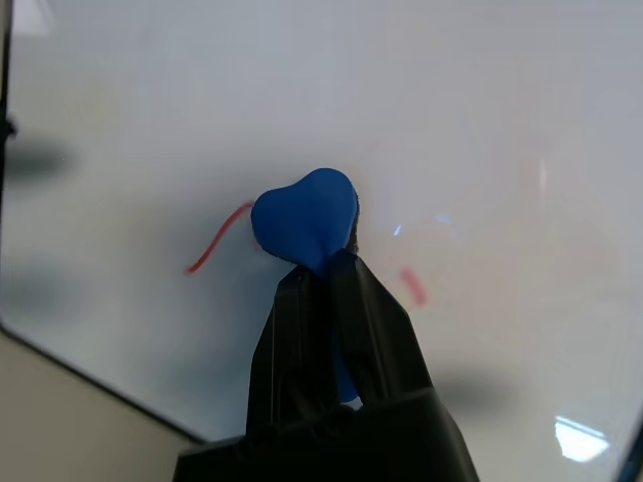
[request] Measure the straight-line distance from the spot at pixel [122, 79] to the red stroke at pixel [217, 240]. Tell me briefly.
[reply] Somewhere around 9.4 cm.
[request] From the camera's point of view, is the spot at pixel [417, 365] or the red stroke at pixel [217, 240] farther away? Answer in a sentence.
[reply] The red stroke at pixel [217, 240] is more distant.
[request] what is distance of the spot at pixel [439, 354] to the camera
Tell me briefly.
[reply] Close to 16.8 cm.
